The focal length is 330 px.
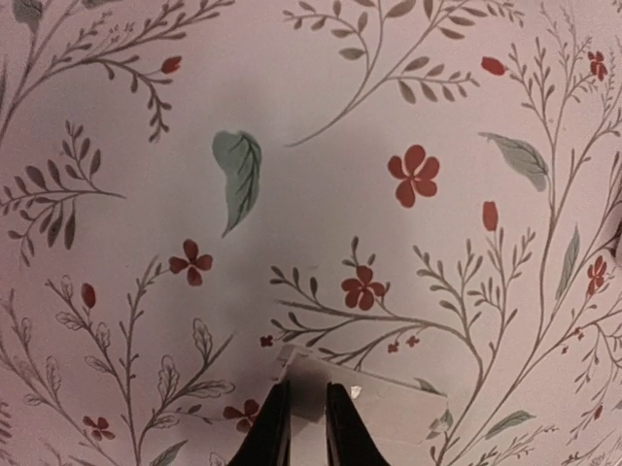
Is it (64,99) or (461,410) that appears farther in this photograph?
(461,410)

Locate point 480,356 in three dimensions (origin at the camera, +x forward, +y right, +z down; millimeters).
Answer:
(100, 61, 45)

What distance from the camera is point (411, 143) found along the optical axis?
8.9 cm

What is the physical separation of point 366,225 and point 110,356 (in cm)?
9.3

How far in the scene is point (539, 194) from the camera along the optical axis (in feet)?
0.308

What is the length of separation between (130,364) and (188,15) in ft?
0.365

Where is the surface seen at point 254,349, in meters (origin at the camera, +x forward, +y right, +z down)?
(0.094, -0.016, 0.037)

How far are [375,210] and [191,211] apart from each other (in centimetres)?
5.1

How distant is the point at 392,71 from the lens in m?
0.086

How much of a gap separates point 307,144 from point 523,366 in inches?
4.50

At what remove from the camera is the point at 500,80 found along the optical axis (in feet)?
0.290

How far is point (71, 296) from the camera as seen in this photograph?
0.290 feet

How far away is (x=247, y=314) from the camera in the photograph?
0.092m

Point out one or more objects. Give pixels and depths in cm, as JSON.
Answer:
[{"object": "small white panel", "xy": [379, 403], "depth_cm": 9.8}]

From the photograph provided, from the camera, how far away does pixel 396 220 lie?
92mm

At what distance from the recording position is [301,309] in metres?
0.093
